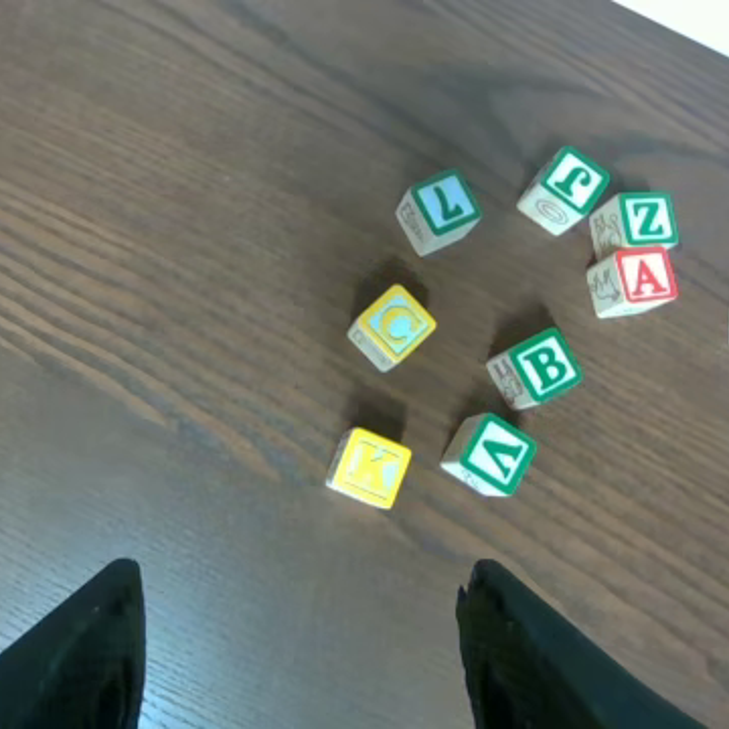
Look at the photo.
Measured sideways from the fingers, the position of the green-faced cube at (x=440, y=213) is 7.2 cm right.
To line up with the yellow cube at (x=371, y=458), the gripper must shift right.
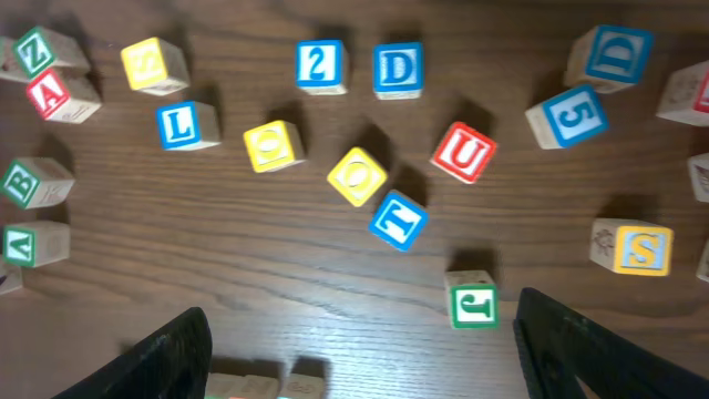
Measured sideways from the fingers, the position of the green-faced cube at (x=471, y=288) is 7.9 cm right.
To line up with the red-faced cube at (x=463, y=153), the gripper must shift right.
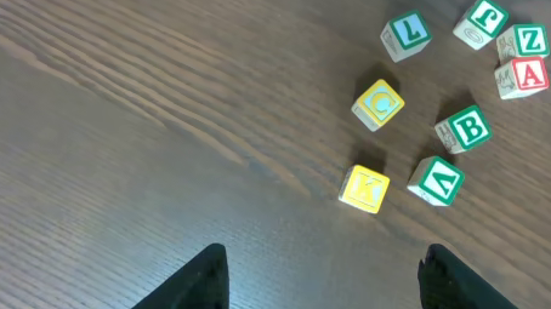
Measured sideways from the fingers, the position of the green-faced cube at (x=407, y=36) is 7.2 cm right.
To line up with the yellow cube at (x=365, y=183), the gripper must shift right.
